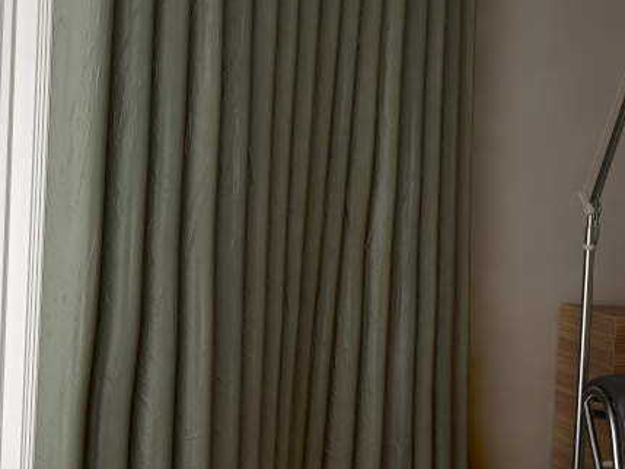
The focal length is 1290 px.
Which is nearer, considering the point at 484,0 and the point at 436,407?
the point at 436,407

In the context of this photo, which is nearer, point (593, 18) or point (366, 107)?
point (366, 107)

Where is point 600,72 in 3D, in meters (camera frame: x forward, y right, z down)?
(3.85, 0.88, -0.50)

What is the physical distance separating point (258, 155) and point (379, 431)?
88 centimetres

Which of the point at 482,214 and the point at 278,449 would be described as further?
the point at 482,214

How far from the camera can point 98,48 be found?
92.5 inches

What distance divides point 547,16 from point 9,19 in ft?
10.6

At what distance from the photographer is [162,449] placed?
8.28ft

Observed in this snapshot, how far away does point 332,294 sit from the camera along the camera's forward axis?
3.11 m

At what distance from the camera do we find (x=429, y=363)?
339 cm

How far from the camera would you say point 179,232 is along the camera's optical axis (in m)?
2.59

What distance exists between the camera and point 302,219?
2928 millimetres

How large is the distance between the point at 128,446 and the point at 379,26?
1.22 metres

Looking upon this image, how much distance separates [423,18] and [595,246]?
2.44 ft

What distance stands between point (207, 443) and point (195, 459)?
0.04m

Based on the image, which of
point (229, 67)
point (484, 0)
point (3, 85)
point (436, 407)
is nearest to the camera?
point (3, 85)

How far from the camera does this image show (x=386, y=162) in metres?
3.24

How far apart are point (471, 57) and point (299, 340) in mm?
1015

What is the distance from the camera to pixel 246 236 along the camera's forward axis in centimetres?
276

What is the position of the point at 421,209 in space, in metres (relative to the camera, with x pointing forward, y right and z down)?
(3.39, 0.29, -0.07)

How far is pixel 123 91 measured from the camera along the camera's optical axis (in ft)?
7.97

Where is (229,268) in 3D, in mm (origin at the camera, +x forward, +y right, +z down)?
(2678, -167, 70)

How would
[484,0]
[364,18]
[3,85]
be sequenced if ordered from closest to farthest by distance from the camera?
[3,85], [364,18], [484,0]
